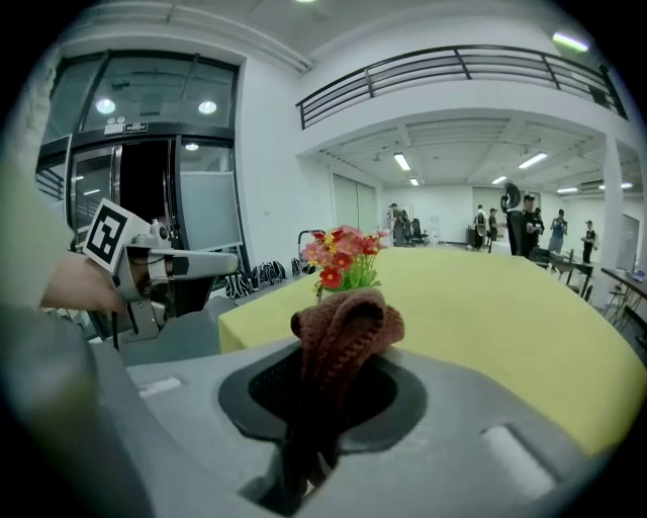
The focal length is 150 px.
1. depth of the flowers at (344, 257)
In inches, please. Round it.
Its depth is about 9 in.
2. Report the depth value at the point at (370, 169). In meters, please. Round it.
4.52 m.
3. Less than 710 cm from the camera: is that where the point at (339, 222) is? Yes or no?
yes
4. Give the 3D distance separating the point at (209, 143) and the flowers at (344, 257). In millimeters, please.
Roughly 3118 mm in a straight line.
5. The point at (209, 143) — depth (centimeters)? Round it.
It's roughly 176 cm from the lens.
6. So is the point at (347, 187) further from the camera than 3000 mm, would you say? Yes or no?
yes
